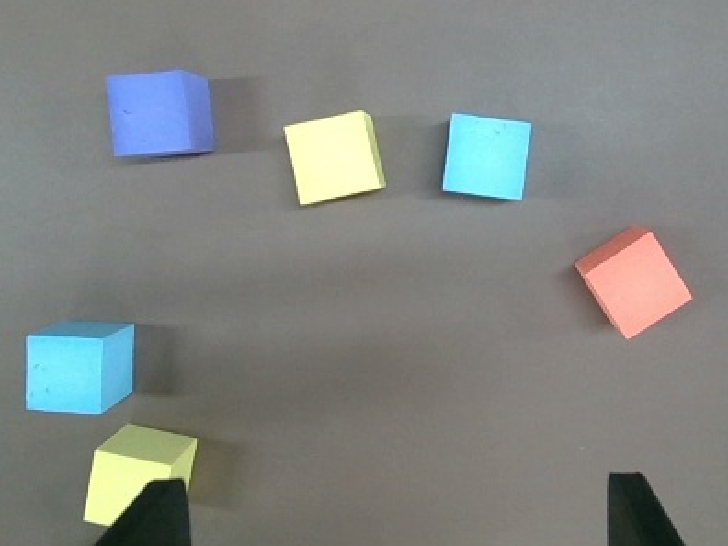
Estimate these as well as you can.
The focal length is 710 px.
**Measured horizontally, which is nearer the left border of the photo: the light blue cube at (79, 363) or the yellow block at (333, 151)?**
The light blue cube.

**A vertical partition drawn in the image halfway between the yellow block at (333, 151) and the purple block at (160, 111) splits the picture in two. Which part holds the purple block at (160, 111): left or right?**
Left.

